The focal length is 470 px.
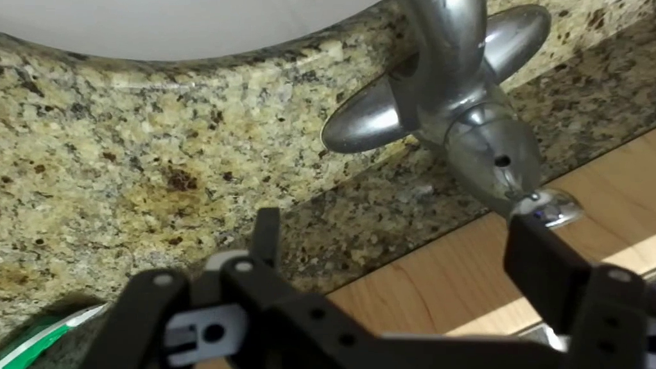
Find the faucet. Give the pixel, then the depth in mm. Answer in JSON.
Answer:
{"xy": [457, 40], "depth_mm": 210}

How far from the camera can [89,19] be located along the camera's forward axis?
0.244 meters

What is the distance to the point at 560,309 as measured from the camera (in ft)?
0.440

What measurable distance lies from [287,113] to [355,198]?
9.0cm

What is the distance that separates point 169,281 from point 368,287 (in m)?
0.220

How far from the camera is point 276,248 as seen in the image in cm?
12.9

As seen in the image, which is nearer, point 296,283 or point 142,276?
point 142,276

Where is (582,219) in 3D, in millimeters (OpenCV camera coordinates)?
(149, 21, 281)

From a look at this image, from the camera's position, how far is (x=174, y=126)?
11.28 inches

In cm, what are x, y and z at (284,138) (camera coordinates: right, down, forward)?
(-3.0, -3.1, 31.8)

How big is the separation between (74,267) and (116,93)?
0.158 metres

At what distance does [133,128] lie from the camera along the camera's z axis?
0.279m

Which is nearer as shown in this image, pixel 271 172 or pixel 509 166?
pixel 509 166

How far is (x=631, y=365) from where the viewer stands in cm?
8.3

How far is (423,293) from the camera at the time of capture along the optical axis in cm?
29.6

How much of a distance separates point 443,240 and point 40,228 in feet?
0.883

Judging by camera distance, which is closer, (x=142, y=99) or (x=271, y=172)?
(x=142, y=99)

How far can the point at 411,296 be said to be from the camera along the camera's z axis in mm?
298
